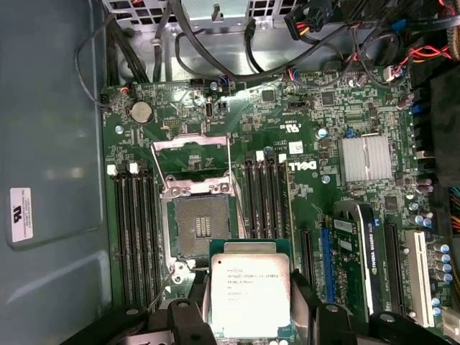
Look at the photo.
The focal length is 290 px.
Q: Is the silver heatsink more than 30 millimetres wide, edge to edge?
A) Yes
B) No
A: A) Yes
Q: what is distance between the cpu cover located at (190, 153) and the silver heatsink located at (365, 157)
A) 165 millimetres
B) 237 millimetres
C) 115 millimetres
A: A) 165 millimetres
